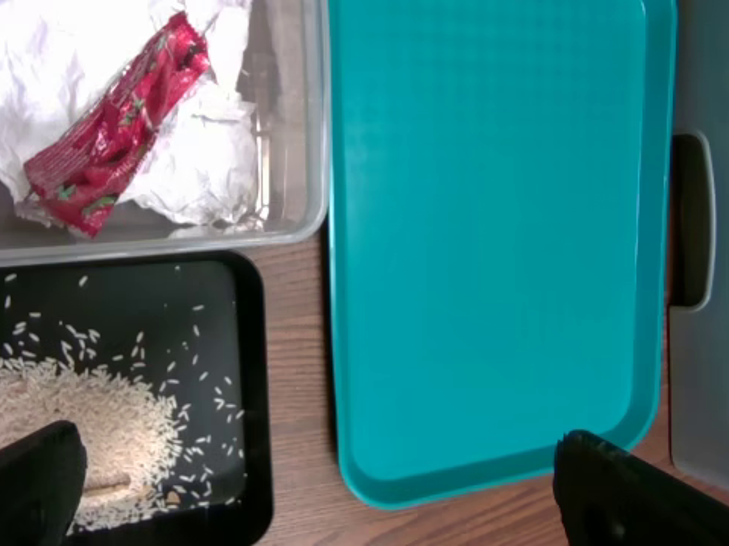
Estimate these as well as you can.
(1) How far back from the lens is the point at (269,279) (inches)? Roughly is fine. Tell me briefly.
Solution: From the viewpoint of this photo, the point at (269,279) is 13 in away.
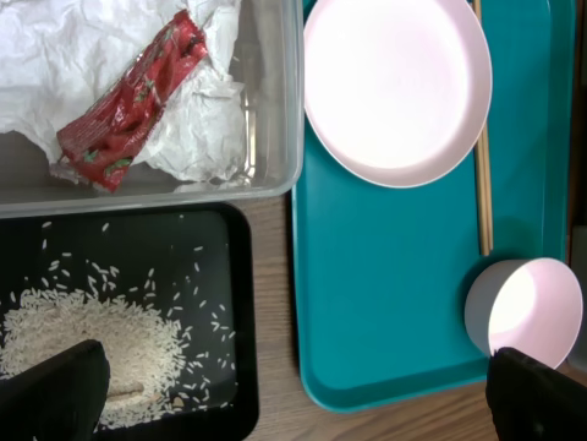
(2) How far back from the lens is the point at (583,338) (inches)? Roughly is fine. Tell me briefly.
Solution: From the viewpoint of this photo, the point at (583,338) is 17 in away.
